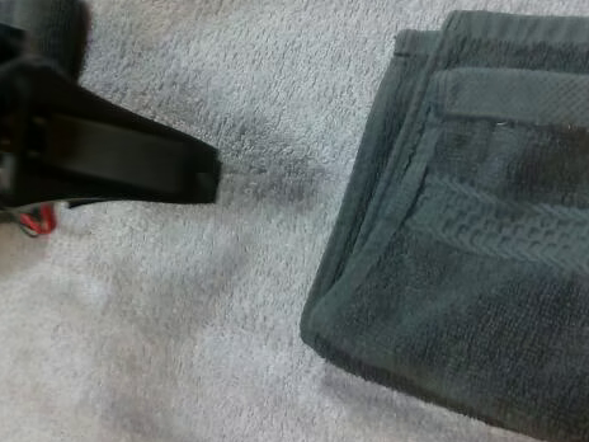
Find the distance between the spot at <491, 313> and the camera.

281 mm, roughly.

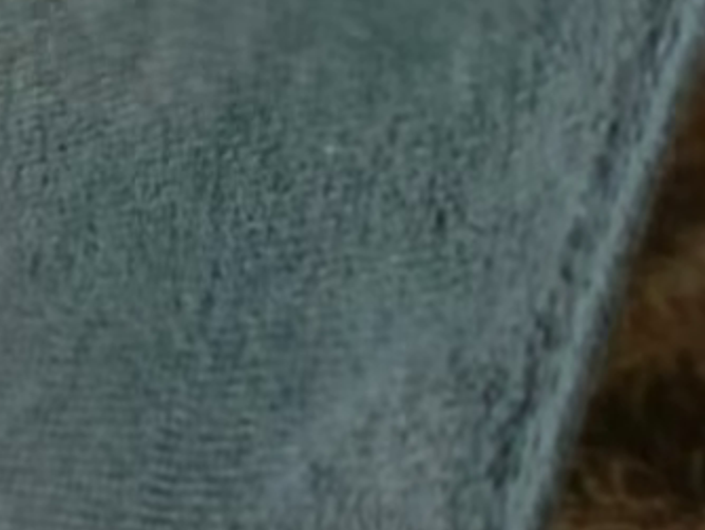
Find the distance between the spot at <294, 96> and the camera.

137 mm, roughly.

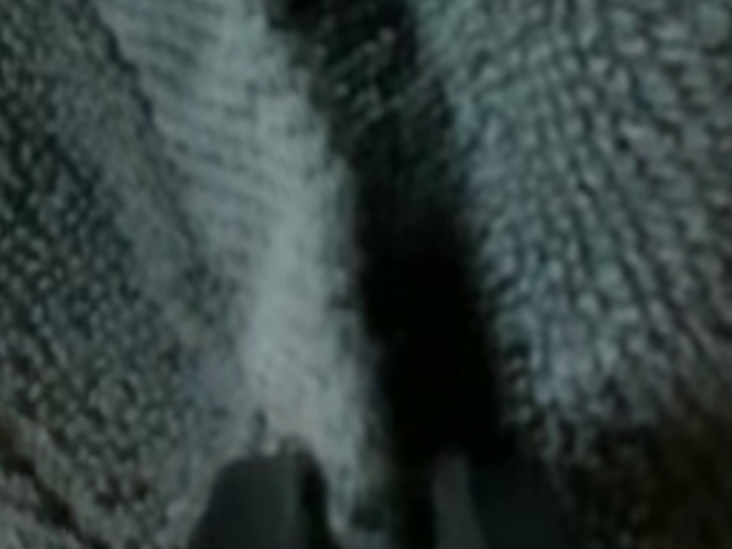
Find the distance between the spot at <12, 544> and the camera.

128 mm, roughly.

